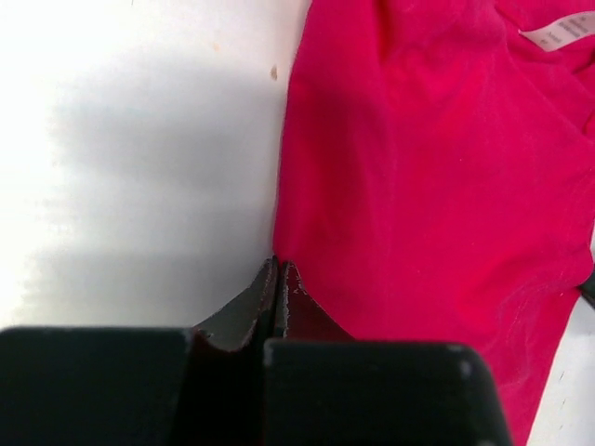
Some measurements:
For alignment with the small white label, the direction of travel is right.
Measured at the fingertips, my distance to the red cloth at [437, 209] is 8.8 cm.
